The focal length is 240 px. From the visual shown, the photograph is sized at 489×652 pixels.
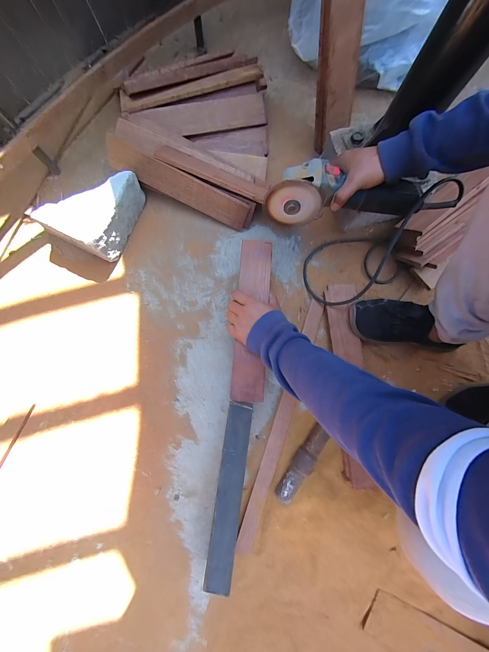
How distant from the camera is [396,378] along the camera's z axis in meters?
0.552

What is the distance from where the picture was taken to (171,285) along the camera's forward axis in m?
0.584

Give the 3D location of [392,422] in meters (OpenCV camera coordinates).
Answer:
(0.128, 0.084, 0.208)

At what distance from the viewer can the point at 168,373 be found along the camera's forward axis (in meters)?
0.553

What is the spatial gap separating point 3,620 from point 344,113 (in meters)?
1.260

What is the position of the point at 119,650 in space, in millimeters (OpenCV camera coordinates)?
(-237, 615, 456)

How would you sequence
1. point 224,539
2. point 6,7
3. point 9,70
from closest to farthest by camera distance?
point 224,539 → point 6,7 → point 9,70

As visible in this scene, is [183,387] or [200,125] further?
[200,125]

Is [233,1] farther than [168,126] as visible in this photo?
Yes

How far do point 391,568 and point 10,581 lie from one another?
0.739 meters

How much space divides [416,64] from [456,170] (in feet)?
0.551

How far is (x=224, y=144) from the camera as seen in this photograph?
625 millimetres

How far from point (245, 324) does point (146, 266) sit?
0.318 m

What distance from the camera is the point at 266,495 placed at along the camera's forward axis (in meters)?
0.491

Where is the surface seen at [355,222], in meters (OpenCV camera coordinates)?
(0.259, -0.241, 0.563)

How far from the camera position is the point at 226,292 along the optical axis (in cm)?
58.0

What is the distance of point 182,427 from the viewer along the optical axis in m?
0.530

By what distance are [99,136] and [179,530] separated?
101.1 cm

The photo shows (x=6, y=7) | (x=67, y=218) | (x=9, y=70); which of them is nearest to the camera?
(x=67, y=218)

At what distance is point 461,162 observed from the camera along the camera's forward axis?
0.358 m

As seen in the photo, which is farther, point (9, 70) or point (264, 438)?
point (9, 70)

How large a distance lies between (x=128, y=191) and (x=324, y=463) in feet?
2.392

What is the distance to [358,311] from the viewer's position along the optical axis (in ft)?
1.707
